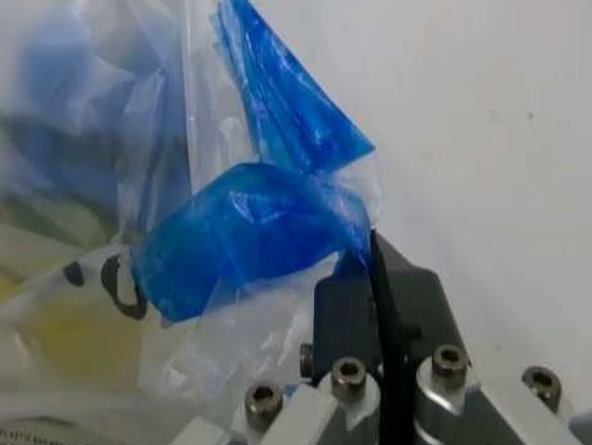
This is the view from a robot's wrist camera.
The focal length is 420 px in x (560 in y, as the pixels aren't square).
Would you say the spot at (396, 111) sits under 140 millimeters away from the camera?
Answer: No
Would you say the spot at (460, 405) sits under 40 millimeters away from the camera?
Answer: No
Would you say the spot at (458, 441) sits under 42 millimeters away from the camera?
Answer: No
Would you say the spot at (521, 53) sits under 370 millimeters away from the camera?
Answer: Yes
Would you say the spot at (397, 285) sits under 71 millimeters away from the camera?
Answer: No
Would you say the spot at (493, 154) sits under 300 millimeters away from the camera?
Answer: Yes
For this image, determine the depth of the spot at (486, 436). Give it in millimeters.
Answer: About 72 millimeters
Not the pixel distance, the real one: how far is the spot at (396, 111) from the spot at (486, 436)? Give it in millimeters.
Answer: About 176 millimeters
